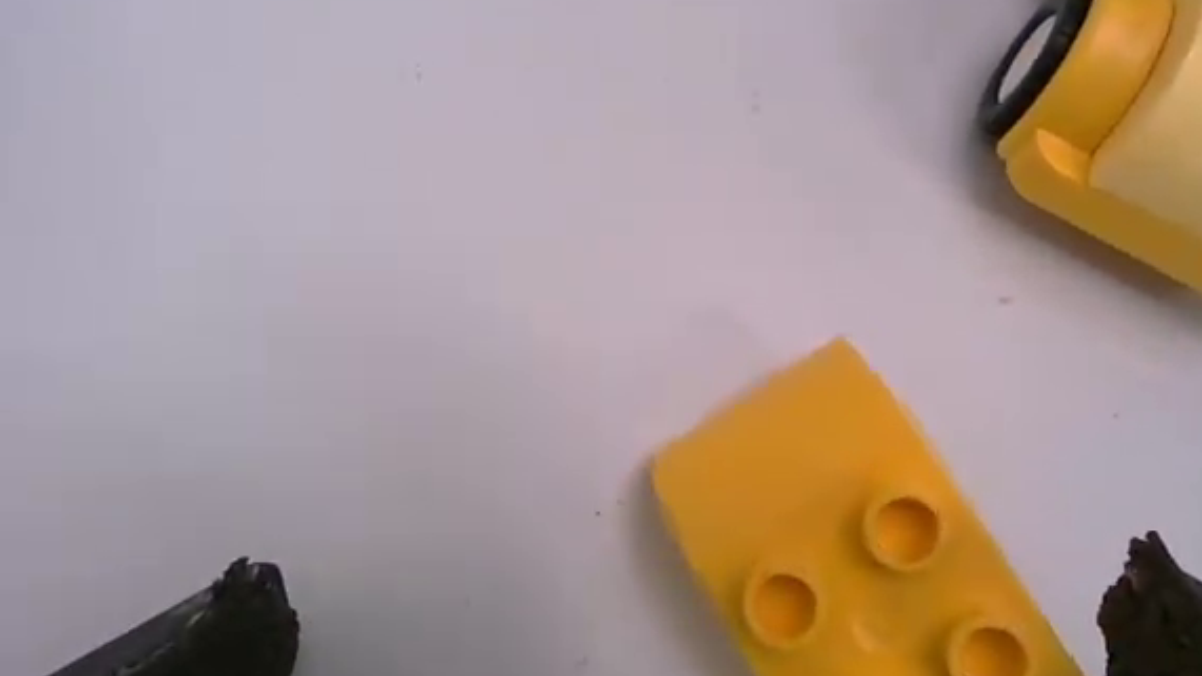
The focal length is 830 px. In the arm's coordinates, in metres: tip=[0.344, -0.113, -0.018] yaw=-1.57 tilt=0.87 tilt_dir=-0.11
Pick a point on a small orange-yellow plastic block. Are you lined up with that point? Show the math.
Small orange-yellow plastic block: pixel (836, 523)
Spot straight below the gripper: (671, 618)
Offset right in the picture: about 0.018 m
Offset up in the picture: about 0.010 m
Picture right, in the arm's axes = (cos(yaw), sin(yaw)) = (cos(-1.57), sin(-1.57)) = (0.001, -1.000)
Picture up, in the arm's axes = (-sin(yaw), cos(yaw)) = (1.000, 0.001)
Move = offset right * picture right + offset up * picture up = 0.018 * (0.001, -1.000) + 0.010 * (1.000, 0.001) = (0.010, -0.018) m
Target = tip + move = (0.344, -0.113) + (0.010, -0.018) = (0.354, -0.131) m
Distance to move = sqrt(0.010^2 + (-0.018)^2) = 0.021 m
Lined up (within 0.02 m)? 0.021 >= 0.02, so no
